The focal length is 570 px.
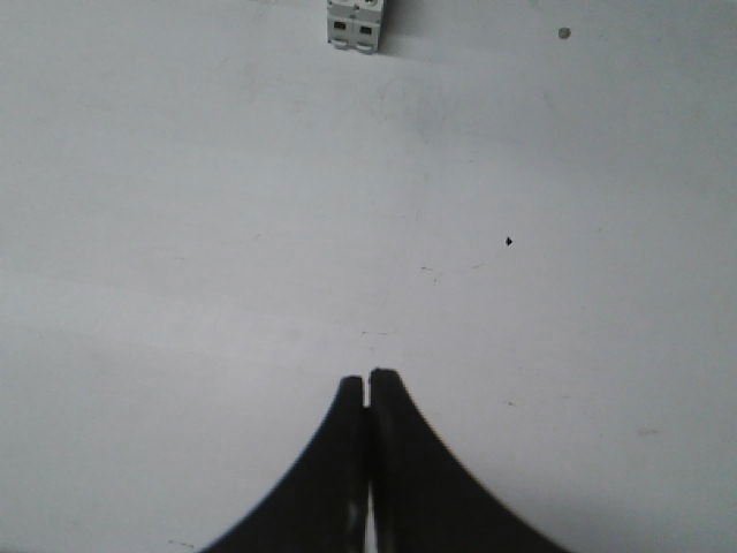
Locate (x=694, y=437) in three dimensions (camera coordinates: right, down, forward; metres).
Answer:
(0.196, 0.103, 0.339)

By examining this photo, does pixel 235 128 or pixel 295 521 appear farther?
pixel 235 128

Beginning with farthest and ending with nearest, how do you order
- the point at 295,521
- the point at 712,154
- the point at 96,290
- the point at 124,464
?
the point at 712,154, the point at 96,290, the point at 124,464, the point at 295,521

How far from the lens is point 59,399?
0.320 m

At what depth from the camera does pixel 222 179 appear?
1.197 feet

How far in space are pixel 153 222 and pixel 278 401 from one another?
0.135 metres

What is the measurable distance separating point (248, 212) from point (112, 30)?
6.40 inches

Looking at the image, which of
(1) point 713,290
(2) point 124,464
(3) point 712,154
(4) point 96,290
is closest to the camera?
(2) point 124,464

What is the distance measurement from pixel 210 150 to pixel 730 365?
35.5 centimetres

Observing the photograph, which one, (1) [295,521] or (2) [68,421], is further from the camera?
(2) [68,421]

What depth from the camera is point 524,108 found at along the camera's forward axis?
39.7 centimetres

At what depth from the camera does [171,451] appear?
0.316 metres

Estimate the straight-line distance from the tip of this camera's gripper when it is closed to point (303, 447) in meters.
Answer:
0.220

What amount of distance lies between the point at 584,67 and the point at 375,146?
165 mm

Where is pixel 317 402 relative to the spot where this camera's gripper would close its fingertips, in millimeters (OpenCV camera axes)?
(-31, 49, 212)

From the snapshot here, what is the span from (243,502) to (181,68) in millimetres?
278

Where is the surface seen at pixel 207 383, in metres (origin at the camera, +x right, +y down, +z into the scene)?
(-0.090, 0.069, 0.328)

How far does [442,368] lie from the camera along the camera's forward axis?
1.116 ft

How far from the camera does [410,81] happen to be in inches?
15.62

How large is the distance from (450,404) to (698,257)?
19.3cm

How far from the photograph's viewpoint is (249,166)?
14.53 inches

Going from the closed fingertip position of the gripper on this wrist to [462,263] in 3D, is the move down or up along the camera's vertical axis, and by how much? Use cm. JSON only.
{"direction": "up", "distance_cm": 3.2}

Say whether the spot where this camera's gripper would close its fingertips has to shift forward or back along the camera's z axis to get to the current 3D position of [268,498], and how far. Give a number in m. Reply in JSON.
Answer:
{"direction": "back", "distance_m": 0.044}

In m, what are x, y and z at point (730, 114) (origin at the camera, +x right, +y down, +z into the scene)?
(0.261, -0.106, 0.408)

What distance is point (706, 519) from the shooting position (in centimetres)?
32.6

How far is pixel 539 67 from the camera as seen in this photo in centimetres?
40.8

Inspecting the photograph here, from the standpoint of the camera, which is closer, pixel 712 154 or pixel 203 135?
pixel 203 135
